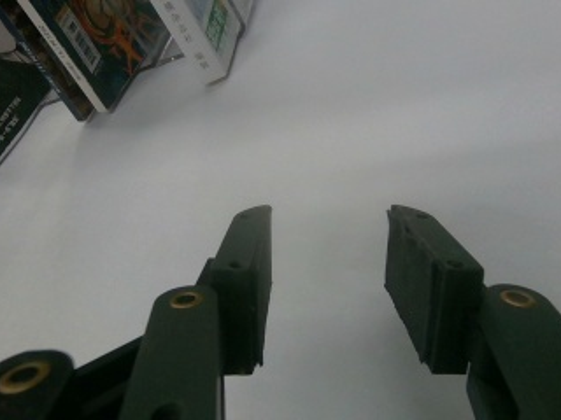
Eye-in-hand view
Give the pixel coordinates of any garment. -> No garment in view
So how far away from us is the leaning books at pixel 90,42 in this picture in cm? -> ~26.1 centimetres
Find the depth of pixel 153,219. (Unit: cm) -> ~20.0 centimetres
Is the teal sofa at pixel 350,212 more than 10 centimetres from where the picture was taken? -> No teal sofa in this image
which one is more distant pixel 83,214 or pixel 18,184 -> Pixel 18,184
